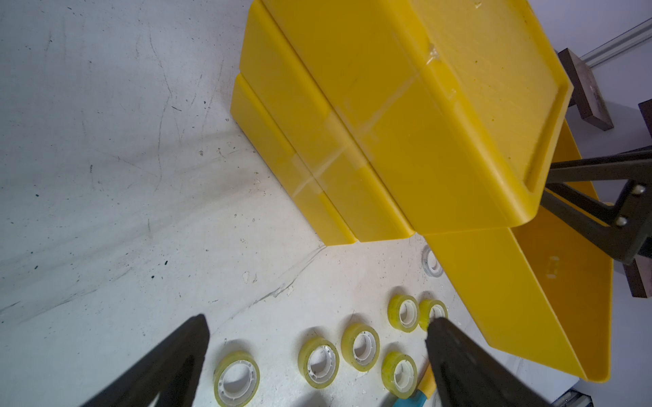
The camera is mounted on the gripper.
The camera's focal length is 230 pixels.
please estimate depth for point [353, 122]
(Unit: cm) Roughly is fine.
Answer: ~16 cm
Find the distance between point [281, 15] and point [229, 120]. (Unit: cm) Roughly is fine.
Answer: ~17 cm
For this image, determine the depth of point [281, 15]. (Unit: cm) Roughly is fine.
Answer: ~15 cm
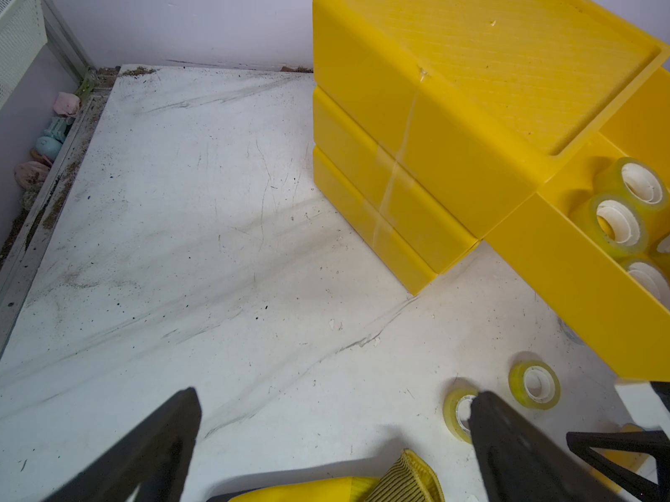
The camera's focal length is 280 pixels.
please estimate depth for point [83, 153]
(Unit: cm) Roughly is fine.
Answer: ~42 cm
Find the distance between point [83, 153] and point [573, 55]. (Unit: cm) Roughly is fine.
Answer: ~59 cm
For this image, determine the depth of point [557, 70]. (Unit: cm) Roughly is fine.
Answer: ~19 cm
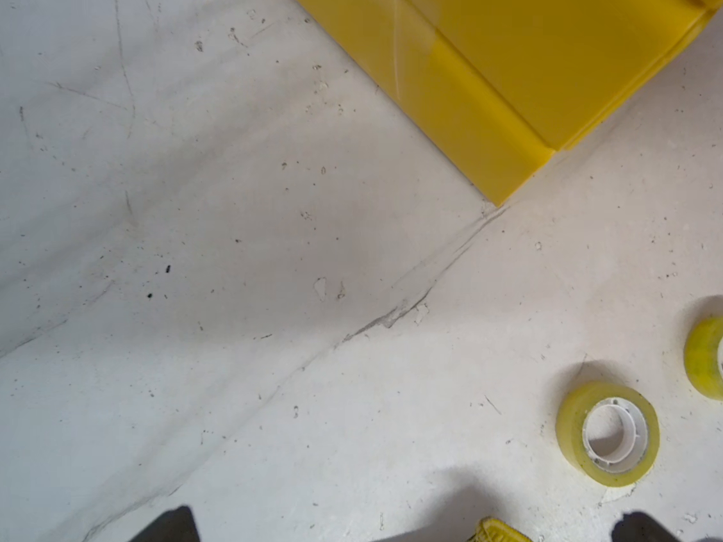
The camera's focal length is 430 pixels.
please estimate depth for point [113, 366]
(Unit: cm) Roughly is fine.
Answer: ~23 cm
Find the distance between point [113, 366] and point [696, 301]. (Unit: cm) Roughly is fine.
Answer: ~32 cm
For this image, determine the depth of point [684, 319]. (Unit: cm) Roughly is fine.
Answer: ~23 cm
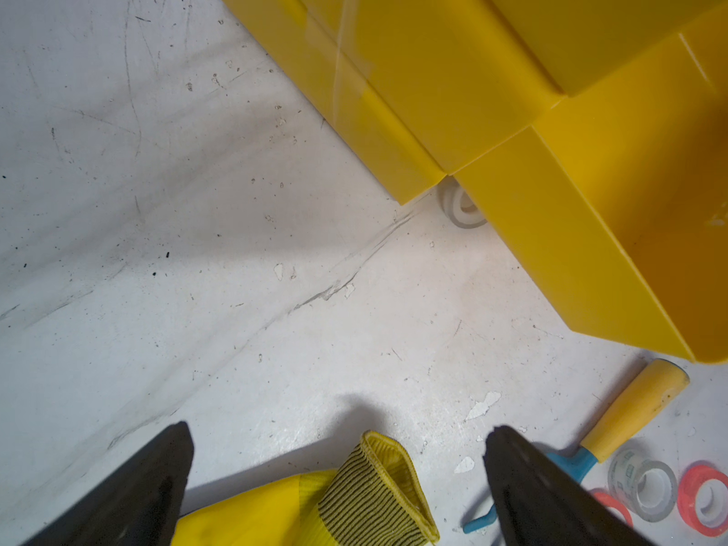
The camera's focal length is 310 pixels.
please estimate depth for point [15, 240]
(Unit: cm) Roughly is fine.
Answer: ~19 cm
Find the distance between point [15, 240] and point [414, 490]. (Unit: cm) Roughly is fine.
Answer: ~31 cm
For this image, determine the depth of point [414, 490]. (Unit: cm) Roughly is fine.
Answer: ~21 cm
